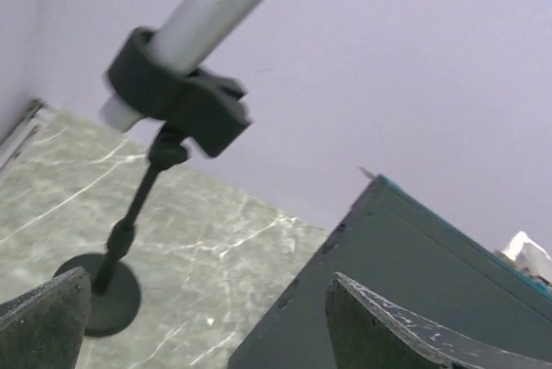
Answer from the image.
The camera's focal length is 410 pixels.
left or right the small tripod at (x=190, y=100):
left
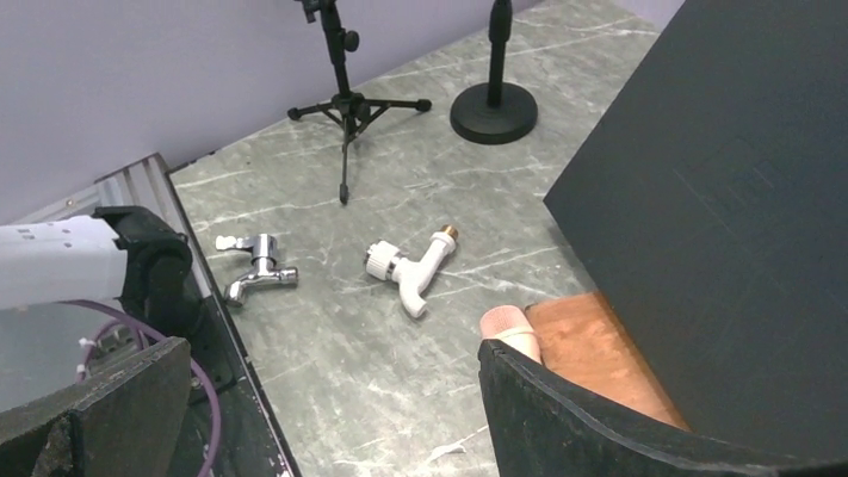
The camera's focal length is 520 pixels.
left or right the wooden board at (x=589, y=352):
right
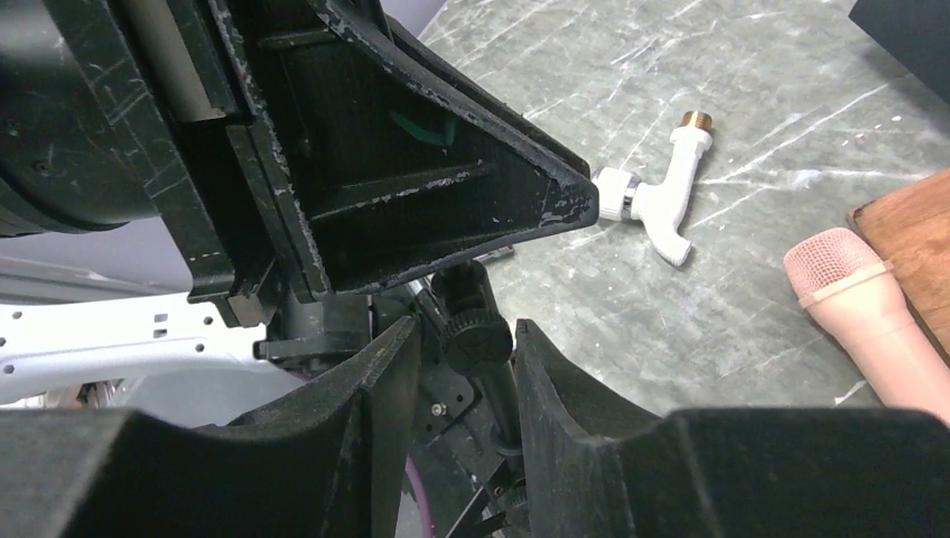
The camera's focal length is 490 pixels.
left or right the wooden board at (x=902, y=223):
right
